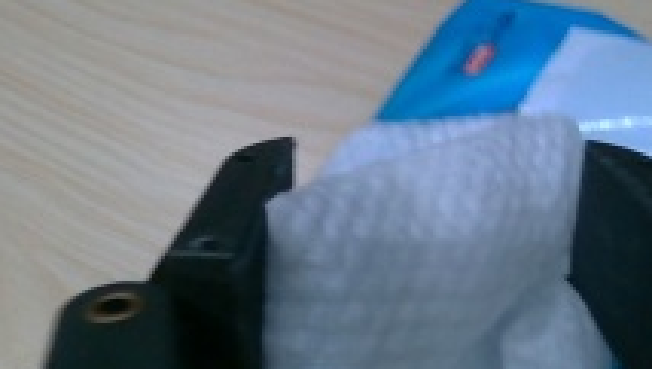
Taking depth into account, pixel [141, 120] and the white wipe at [418, 309] are 193 mm apart.
The z-distance from the camera to the white wipe at [418, 309] is 88 mm.
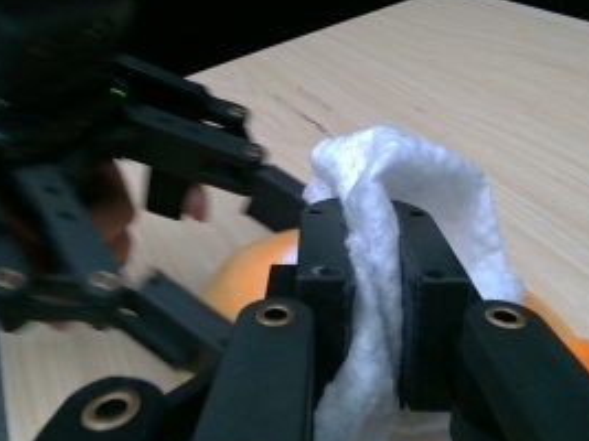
Taking depth into account, pixel [14, 250] and pixel [115, 237] are 74 mm apart.
The z-distance from the camera to pixel [14, 250] is 128 mm.
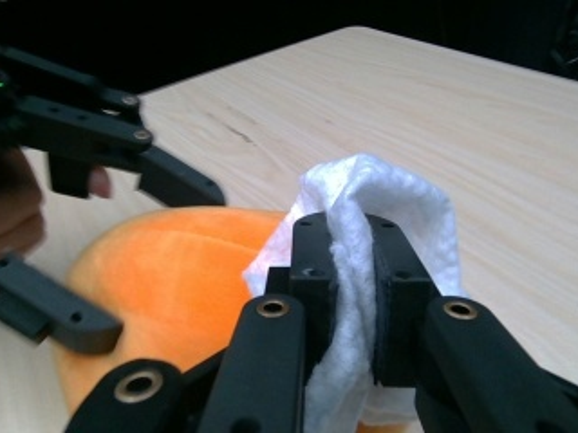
Taking depth into account, the white wipe at [365, 186] and pixel [4, 62] are 158 mm apart.
The z-distance from the camera to the white wipe at [365, 186] is 105 mm.
